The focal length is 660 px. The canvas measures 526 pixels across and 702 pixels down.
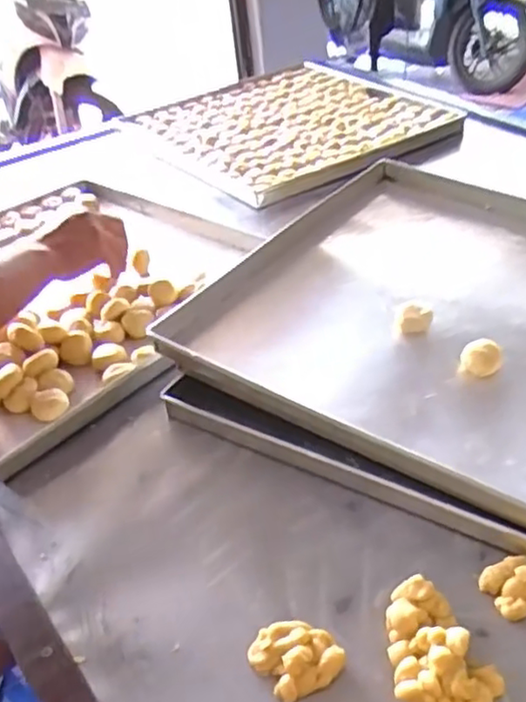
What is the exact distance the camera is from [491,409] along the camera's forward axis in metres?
0.629

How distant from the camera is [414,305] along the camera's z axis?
2.397 feet

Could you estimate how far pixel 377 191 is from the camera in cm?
100.5

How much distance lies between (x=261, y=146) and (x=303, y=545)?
3.003 ft

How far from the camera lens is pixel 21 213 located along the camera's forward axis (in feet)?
3.800

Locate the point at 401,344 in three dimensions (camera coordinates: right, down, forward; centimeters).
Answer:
(15.3, -0.5, 71.6)

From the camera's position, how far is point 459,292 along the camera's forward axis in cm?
78.8

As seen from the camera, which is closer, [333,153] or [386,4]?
[333,153]

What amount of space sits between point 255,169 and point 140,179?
23.3 centimetres

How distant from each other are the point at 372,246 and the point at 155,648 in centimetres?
56.4

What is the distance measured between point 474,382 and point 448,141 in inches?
31.11

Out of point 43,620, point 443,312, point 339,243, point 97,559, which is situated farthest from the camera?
point 339,243

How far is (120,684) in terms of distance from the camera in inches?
19.01

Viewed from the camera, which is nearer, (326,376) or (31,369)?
(326,376)

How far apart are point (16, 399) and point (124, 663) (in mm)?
372

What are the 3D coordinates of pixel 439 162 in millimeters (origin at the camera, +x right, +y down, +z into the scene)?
(344, -351, 1318)

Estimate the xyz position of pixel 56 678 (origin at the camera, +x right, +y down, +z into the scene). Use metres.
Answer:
(-0.161, 0.254, 0.490)

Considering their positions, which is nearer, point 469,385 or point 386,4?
point 469,385

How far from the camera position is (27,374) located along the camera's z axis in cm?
78.5

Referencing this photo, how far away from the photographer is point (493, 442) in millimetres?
596

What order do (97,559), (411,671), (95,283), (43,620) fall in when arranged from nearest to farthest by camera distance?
(411,671), (43,620), (97,559), (95,283)

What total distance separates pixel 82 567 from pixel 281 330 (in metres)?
0.348

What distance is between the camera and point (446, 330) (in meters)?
0.724
